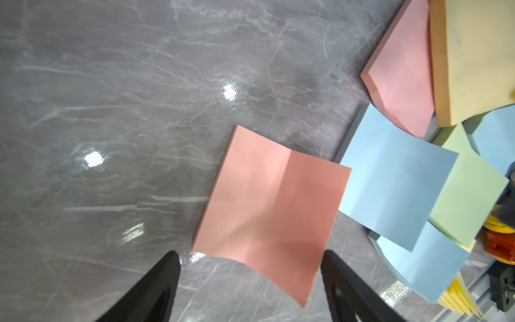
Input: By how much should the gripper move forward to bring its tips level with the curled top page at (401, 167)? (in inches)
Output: about 2.3 in
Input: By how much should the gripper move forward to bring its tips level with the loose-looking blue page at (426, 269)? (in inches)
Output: about 1.5 in
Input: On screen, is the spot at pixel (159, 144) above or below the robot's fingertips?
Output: above
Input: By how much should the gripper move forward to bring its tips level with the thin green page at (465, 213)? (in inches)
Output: about 2.5 in
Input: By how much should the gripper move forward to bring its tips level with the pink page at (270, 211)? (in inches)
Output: about 1.1 in
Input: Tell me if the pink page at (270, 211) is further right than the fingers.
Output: yes
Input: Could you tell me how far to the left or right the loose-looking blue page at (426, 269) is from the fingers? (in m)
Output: 0.154 m right
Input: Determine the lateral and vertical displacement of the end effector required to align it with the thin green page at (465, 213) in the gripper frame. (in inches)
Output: 7.7 in right; 1.1 in down
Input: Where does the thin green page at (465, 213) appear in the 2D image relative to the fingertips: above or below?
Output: above
